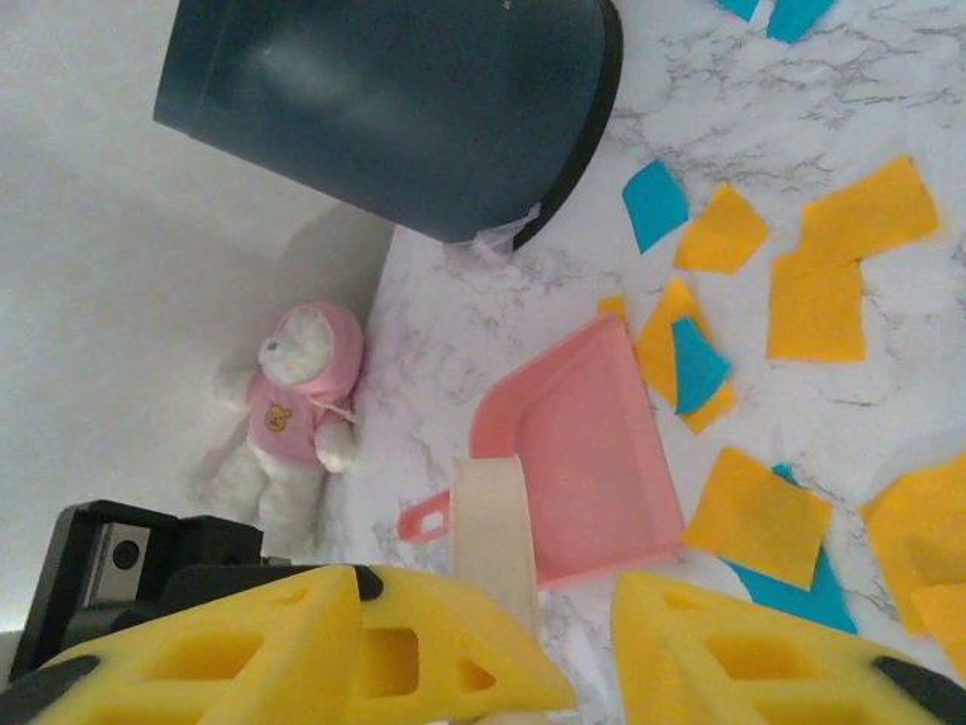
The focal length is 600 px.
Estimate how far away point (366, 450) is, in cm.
63.1
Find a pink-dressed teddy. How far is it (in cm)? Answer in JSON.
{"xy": [299, 438], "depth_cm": 66.6}
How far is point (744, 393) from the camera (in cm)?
27.6
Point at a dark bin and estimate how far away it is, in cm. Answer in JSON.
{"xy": [444, 117], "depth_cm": 37.6}
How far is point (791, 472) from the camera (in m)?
0.248
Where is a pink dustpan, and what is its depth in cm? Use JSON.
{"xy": [571, 411], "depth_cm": 37.4}
